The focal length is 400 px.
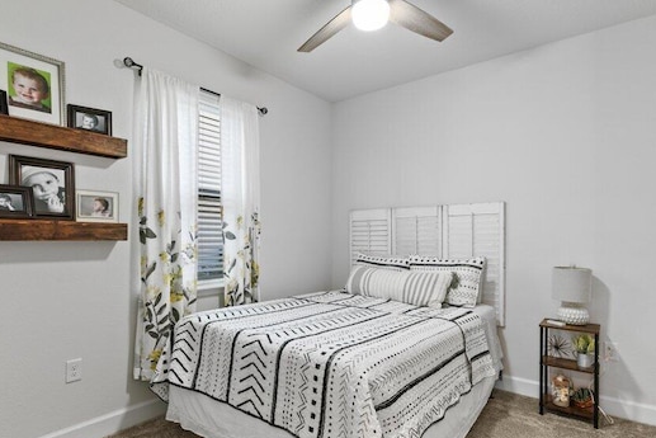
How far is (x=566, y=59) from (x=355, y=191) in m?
1.99

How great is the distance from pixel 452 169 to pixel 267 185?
160 centimetres

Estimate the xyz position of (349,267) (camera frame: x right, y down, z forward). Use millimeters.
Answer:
(215, 493, 4039)

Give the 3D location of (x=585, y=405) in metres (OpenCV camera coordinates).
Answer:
(1.69, 1.23, 2.64)

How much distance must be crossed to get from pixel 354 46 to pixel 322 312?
196 cm

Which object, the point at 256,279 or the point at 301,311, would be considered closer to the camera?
the point at 301,311

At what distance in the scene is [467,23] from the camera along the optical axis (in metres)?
2.71

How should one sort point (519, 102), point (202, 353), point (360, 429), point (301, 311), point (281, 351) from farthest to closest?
point (519, 102) → point (301, 311) → point (202, 353) → point (281, 351) → point (360, 429)

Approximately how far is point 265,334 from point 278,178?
1.83 metres

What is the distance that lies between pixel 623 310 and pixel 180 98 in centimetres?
329

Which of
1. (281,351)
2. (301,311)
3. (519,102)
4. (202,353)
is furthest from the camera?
(519,102)

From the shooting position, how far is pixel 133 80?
8.28 feet

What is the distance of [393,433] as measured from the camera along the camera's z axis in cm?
158

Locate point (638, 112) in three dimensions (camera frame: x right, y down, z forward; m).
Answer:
(2.02, -0.69, 2.68)

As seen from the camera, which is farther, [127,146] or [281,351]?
[127,146]

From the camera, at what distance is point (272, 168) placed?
3.53 m

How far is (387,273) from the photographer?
10.6 feet

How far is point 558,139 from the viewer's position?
2953 millimetres

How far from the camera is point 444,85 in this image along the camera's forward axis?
348 cm

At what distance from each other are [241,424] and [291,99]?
110 inches

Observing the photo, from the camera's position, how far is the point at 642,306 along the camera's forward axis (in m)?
2.61

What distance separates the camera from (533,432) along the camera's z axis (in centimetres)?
240

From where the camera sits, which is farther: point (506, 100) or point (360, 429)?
point (506, 100)
